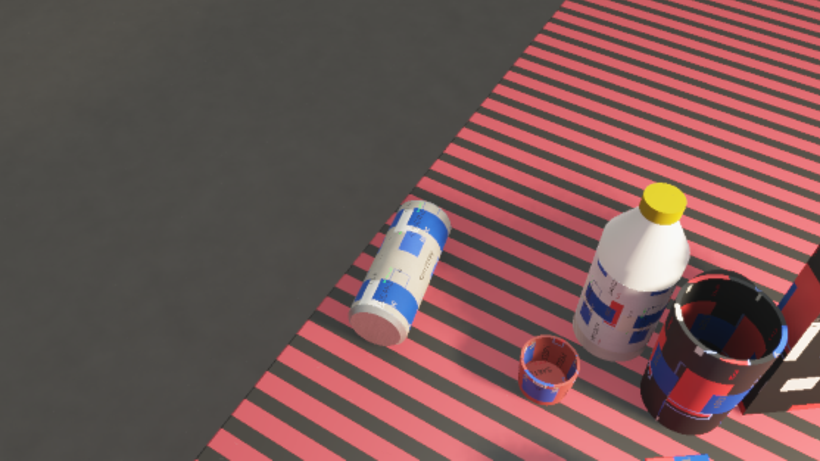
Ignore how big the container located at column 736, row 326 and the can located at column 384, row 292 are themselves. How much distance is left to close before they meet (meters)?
about 0.191 m
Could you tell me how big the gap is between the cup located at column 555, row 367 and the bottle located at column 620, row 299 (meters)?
about 0.029 m
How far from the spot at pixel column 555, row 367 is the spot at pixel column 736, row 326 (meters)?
about 0.145 m
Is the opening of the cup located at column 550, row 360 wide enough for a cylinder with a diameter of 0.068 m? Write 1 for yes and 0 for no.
0
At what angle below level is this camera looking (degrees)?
about 50 deg
